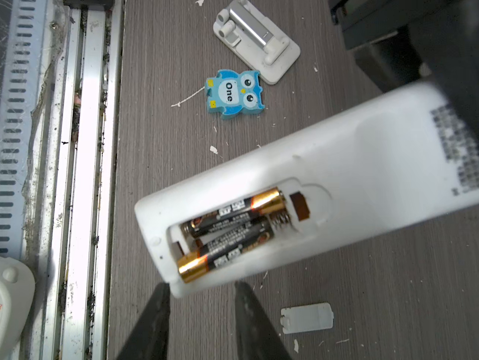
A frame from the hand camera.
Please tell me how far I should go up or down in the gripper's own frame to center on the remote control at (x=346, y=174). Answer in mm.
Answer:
up: 37 millimetres
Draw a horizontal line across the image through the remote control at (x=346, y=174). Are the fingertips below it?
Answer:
yes
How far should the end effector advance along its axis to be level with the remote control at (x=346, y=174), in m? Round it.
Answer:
~0.02 metres
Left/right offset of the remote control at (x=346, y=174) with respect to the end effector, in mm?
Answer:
right: 56 millimetres
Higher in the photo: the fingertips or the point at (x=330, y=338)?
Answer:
the fingertips
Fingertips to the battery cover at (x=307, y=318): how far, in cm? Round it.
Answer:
~26 centimetres
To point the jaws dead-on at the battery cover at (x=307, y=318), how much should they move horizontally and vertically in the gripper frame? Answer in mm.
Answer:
right: 123 millimetres, down: 204 millimetres
